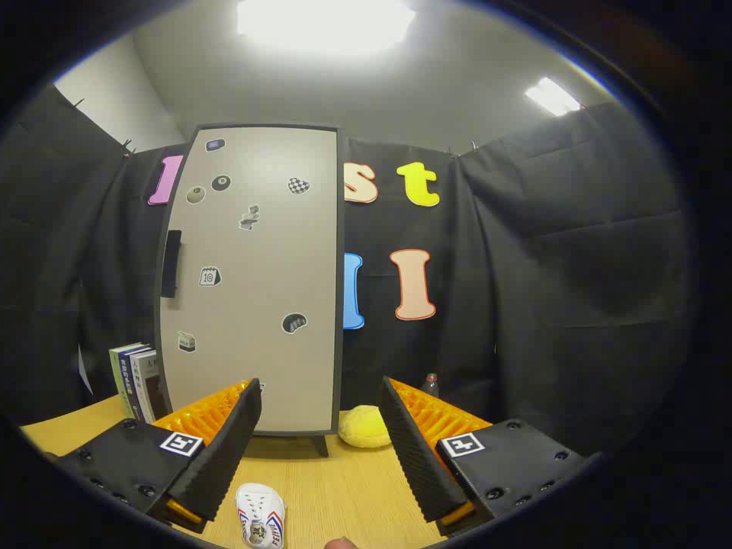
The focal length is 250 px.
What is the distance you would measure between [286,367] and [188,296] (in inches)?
9.97

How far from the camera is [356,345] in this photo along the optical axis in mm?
1001

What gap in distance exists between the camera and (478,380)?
2.680 ft

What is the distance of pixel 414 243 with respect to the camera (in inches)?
43.66

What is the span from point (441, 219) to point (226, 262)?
0.968 m

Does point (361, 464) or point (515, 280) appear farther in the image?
point (515, 280)

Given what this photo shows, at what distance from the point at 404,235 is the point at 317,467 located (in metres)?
1.037

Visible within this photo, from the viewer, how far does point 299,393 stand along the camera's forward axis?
0.430 meters

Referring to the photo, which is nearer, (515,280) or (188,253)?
(188,253)

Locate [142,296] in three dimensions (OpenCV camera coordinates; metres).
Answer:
(-0.928, 0.095, 0.735)

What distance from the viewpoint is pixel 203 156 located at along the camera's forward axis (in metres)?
0.435

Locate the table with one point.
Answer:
(336, 488)

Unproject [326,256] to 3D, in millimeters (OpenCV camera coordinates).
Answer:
(-77, -41, 492)

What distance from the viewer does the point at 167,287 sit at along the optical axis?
0.376 metres

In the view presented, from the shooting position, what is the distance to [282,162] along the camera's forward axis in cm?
49.0

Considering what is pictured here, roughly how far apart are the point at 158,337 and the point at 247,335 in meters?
0.199

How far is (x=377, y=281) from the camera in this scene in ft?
3.476
